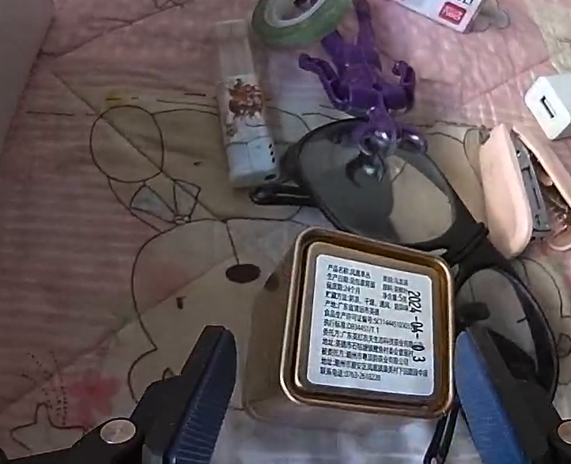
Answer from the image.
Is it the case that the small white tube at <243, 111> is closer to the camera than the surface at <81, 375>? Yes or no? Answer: No
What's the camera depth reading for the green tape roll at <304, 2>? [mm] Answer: About 204 mm
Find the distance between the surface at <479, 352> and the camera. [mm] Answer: About 100 mm
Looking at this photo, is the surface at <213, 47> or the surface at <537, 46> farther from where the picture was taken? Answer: The surface at <537, 46>
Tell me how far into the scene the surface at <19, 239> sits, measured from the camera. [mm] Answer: About 162 mm
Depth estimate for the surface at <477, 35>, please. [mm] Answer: About 243 mm
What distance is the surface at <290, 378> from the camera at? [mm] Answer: About 105 mm
